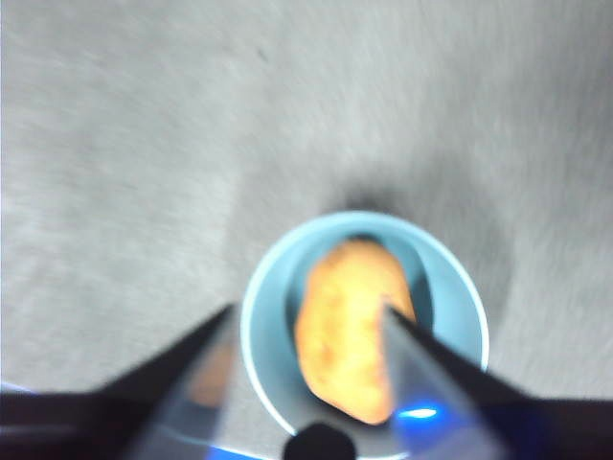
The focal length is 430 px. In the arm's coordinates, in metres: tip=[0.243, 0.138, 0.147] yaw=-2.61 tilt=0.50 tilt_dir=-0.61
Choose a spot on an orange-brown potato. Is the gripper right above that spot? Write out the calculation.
Orange-brown potato: pixel (358, 278)
Going straight down, the gripper lands at: (348, 294)
Gap right in the image ≈ 0.005 m
Gap up in the image ≈ 0.008 m
Image right, in the arm's axes = (cos(yaw), sin(yaw)) = (cos(-2.61), sin(-2.61)) = (-0.862, -0.507)
Image up, in the arm's axes = (-sin(yaw), cos(yaw)) = (0.507, -0.862)
Move = gap right × image right + gap up × image up = 0.005 × (-0.862, -0.507) + 0.008 × (0.507, -0.862) = (0.000, -0.009) m
Goal = tip + move = (0.243, 0.138) + (0.000, -0.009) = (0.243, 0.129) m
Distance to move = √(0.000² + (-0.009)²) = 0.009 m
Lined up (within 0.02 m)? 0.009 < 0.02, so yes
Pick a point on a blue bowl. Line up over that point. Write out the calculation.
Blue bowl: pixel (447, 306)
Going straight down, the gripper lands at: (348, 294)
Gap right in the image ≈ 0.048 m
Gap up in the image ≈ -0.006 m
Image right, in the arm's axes = (cos(yaw), sin(yaw)) = (cos(-2.61), sin(-2.61)) = (-0.862, -0.507)
Image up, in the arm's axes = (-sin(yaw), cos(yaw)) = (0.507, -0.862)
Move = gap right × image right + gap up × image up = 0.048 × (-0.862, -0.507) + (-0.006) × (0.507, -0.862) = (-0.044, -0.019) m
Goal = tip + move = (0.243, 0.138) + (-0.044, -0.019) = (0.199, 0.119) m
Distance to move = √((-0.044)² + (-0.019)²) = 0.048 m
Lined up before moving (within 0.02 m)? 0.048 ≥ 0.02, so no
